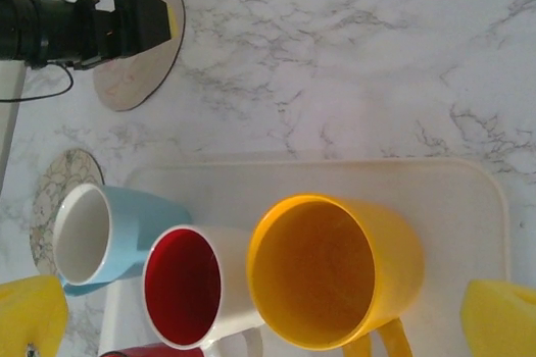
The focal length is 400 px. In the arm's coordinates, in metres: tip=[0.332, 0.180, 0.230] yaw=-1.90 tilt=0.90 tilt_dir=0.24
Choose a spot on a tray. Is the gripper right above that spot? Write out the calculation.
Tray: at (455, 206)
Where the gripper would land: (451, 275)
Error right in the picture ≈ 0.008 m
Error up in the picture ≈ 0.044 m
Picture right, in the arm's axes = (cos(yaw), sin(yaw)) = (cos(-1.90), sin(-1.90)) = (-0.323, -0.946)
Picture up, in the arm's axes = (-sin(yaw), cos(yaw)) = (0.946, -0.323)
Move = error right * picture right + error up * picture up = 0.008 * (-0.323, -0.946) + 0.044 * (0.946, -0.323) = (0.039, -0.022) m
Goal = tip + move = (0.332, 0.180) + (0.039, -0.022) = (0.371, 0.158) m
Length of the move = sqrt(0.039^2 + (-0.022)^2) = 0.045 m
Lined up (within 0.02 m)? 0.045 >= 0.02, so no
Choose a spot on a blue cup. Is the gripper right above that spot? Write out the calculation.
Blue cup: at (96, 226)
Where the gripper would land: (451, 275)
Error right in the picture ≈ -0.282 m
Error up in the picture ≈ 0.040 m
Picture right, in the arm's axes = (cos(yaw), sin(yaw)) = (cos(-1.90), sin(-1.90)) = (-0.323, -0.946)
Picture up, in the arm's axes = (-sin(yaw), cos(yaw)) = (0.946, -0.323)
Move = error right * picture right + error up * picture up = -0.282 * (-0.323, -0.946) + 0.040 * (0.946, -0.323) = (0.129, 0.254) m
Goal = tip + move = (0.332, 0.180) + (0.129, 0.254) = (0.461, 0.434) m
Length of the move = sqrt(0.129^2 + 0.254^2) = 0.285 m
Lined up (within 0.02 m)? 0.285 >= 0.02, so no
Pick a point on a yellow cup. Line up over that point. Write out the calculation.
Yellow cup: at (337, 262)
Where the gripper would land: (451, 275)
Error right in the picture ≈ -0.077 m
Error up in the picture ≈ 0.009 m
Picture right, in the arm's axes = (cos(yaw), sin(yaw)) = (cos(-1.90), sin(-1.90)) = (-0.323, -0.946)
Picture up, in the arm's axes = (-sin(yaw), cos(yaw)) = (0.946, -0.323)
Move = error right * picture right + error up * picture up = -0.077 * (-0.323, -0.946) + 0.009 * (0.946, -0.323) = (0.033, 0.070) m
Goal = tip + move = (0.332, 0.180) + (0.033, 0.070) = (0.365, 0.250) m
Length of the move = sqrt(0.033^2 + 0.070^2) = 0.077 m
Lined up before moving (within 0.02 m)? 0.077 >= 0.02, so no
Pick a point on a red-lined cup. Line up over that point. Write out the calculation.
Red-lined cup: at (196, 293)
Where the gripper would land: (451, 275)
Error right in the picture ≈ -0.200 m
Error up in the picture ≈ -0.017 m
Picture right, in the arm's axes = (cos(yaw), sin(yaw)) = (cos(-1.90), sin(-1.90)) = (-0.323, -0.946)
Picture up, in the arm's axes = (-sin(yaw), cos(yaw)) = (0.946, -0.323)
Move = error right * picture right + error up * picture up = -0.200 * (-0.323, -0.946) + (-0.017) * (0.946, -0.323) = (0.049, 0.195) m
Goal = tip + move = (0.332, 0.180) + (0.049, 0.195) = (0.381, 0.375) m
Length of the move = sqrt(0.049^2 + 0.195^2) = 0.201 m
Lined up before moving (within 0.02 m)? 0.201 >= 0.02, so no
